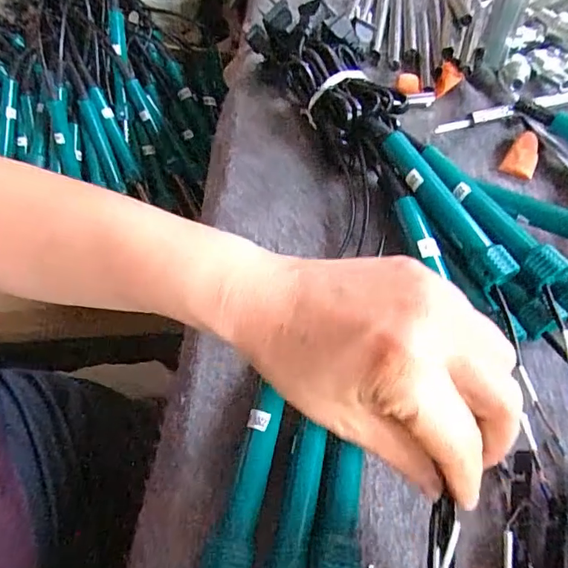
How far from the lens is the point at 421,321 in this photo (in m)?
0.181

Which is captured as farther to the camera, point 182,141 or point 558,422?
point 182,141

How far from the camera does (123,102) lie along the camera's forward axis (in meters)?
0.579

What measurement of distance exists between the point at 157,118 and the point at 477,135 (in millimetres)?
393

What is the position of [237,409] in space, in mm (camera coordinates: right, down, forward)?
(-28, 75, 285)

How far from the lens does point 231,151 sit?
39.4 cm

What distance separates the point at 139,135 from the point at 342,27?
11.68 inches

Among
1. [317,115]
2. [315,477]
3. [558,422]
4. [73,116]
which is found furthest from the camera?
[73,116]

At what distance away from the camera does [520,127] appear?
0.378 m

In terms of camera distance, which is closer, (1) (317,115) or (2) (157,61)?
(1) (317,115)

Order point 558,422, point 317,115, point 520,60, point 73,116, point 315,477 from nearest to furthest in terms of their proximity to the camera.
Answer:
point 315,477 < point 558,422 < point 317,115 < point 520,60 < point 73,116

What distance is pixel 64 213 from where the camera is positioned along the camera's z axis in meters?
0.247

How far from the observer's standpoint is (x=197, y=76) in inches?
25.51

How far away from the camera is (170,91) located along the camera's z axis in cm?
62.3

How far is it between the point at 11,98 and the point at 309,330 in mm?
585

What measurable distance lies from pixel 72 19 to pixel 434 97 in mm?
480

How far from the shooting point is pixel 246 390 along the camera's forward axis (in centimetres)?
29.2

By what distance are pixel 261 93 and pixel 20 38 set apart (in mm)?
426

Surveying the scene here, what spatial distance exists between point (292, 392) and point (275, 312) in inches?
1.41

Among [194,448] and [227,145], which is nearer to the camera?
[194,448]

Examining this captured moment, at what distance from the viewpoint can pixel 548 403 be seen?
277 millimetres

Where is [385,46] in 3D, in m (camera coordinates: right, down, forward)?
(0.094, -0.219, 0.444)

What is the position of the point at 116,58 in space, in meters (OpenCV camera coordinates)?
(-0.203, -0.273, 0.580)
